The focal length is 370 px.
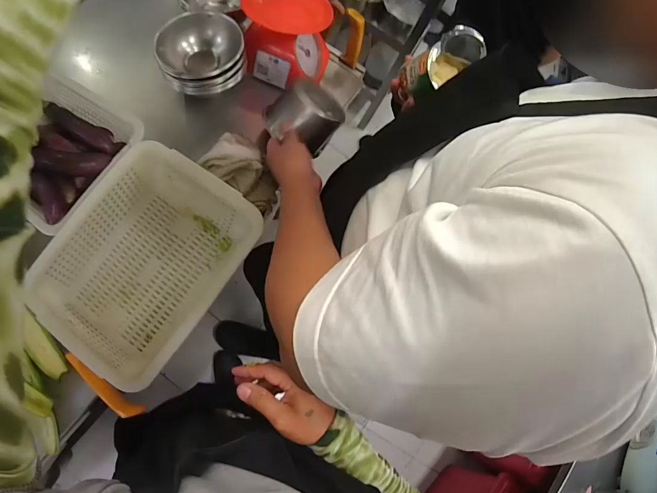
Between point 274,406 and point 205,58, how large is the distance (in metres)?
0.587

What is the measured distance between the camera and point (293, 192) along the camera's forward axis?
1.588 ft

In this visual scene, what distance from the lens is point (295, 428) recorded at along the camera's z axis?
36.7 cm

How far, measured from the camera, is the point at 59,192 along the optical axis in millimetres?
447

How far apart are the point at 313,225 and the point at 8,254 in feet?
1.155

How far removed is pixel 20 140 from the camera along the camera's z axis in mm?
117

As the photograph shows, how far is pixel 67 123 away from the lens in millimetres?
505

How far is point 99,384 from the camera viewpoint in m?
0.421

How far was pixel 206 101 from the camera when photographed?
2.166ft

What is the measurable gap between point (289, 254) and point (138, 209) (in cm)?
30.5

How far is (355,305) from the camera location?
0.756 feet

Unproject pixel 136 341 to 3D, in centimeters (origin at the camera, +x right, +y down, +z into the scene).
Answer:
(-28.3, 15.2, 49.8)

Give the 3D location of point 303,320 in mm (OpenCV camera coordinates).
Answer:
(-17, 54, 266)

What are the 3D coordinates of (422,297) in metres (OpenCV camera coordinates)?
(0.048, 0.025, 0.183)

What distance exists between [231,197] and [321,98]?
226mm

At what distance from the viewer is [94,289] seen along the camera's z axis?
0.495 metres
